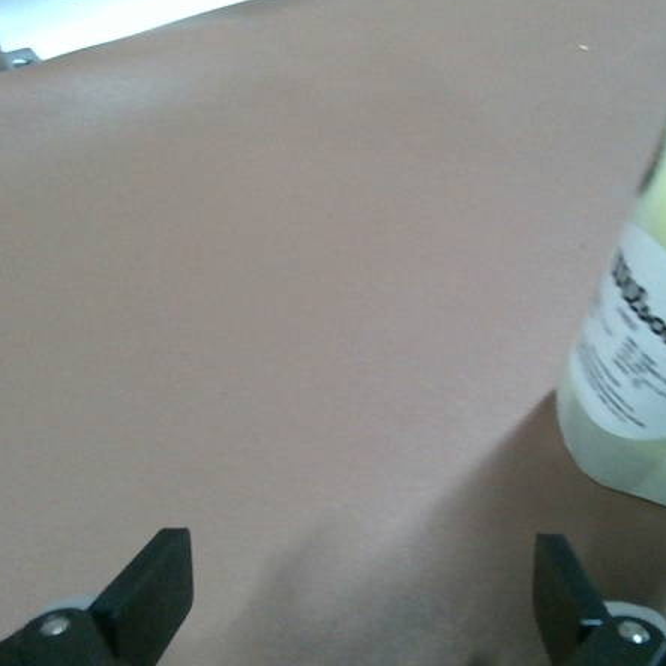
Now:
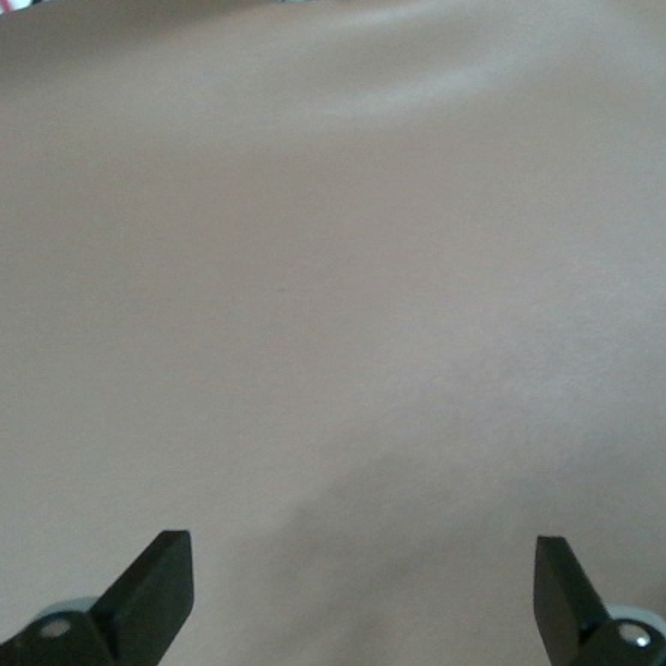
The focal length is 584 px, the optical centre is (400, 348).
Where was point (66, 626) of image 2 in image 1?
on the gripper
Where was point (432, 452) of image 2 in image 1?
out of view
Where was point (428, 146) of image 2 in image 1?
[59, 191]
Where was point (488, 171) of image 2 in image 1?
[125, 203]
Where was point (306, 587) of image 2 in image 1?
out of view
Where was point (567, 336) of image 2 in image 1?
[194, 341]
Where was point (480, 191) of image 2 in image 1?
[112, 220]
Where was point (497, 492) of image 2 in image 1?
[60, 533]
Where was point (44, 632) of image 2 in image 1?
on the gripper
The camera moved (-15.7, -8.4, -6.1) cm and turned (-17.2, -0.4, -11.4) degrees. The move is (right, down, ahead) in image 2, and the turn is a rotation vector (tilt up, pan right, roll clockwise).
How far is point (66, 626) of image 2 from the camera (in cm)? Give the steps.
In image 1: it moves with the camera, so can't triangulate
Depth by eye ≈ 10.5 cm
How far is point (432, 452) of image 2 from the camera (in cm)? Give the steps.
In image 1: out of view, so can't triangulate
Depth by eye ≈ 25.8 cm
